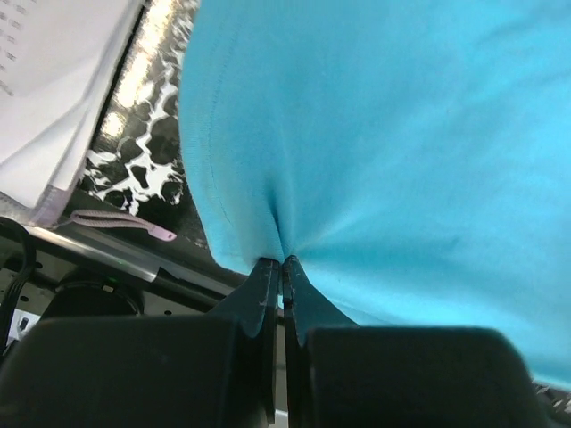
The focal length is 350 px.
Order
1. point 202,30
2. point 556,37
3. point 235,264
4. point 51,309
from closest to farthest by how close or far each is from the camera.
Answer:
1. point 235,264
2. point 202,30
3. point 556,37
4. point 51,309

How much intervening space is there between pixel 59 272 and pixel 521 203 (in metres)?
0.34

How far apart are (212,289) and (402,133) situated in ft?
0.63

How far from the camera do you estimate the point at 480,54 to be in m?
0.20

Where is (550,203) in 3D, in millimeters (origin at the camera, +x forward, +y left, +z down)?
(238, -183, -9)

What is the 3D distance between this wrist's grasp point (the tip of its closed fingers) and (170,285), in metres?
0.17

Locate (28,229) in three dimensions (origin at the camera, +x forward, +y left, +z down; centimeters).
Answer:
(24.7, 18.5, 0.9)

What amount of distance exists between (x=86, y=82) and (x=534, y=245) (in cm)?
30.3

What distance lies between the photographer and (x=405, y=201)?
0.23 m

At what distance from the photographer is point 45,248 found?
24.8 centimetres

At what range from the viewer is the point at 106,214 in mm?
239

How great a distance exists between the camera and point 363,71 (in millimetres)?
196

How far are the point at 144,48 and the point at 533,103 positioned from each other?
0.23 meters

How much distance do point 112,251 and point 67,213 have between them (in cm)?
4.5

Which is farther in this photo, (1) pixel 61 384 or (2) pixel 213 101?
(2) pixel 213 101

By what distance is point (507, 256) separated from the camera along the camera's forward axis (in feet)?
0.80

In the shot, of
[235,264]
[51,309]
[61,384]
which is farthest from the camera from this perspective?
[51,309]

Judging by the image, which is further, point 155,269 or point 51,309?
point 155,269

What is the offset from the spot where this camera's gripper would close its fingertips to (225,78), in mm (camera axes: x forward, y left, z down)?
(31, 30, -91)

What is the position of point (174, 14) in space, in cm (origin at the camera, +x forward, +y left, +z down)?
(17.9, 5.8, -10.5)

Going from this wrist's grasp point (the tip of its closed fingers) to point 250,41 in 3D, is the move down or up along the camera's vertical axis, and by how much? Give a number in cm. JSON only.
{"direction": "up", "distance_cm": 11.1}

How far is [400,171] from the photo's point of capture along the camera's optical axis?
221 millimetres

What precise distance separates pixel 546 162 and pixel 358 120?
0.13 m

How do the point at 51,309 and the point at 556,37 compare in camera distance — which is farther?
the point at 51,309

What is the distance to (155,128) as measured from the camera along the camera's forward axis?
0.692 feet

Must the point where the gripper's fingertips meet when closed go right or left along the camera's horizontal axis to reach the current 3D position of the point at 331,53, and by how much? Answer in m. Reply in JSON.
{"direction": "right", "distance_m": 0.026}

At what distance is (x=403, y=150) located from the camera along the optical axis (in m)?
0.22
